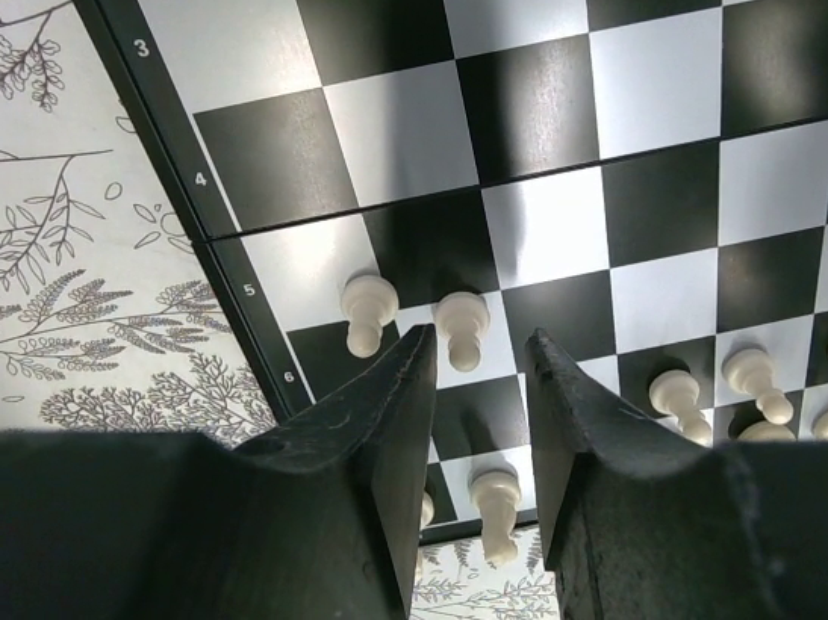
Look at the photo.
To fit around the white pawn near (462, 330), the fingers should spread 0.5 in.
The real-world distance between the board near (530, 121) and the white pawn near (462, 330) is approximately 2.3 in.
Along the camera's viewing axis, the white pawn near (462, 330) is 6.3 in out.
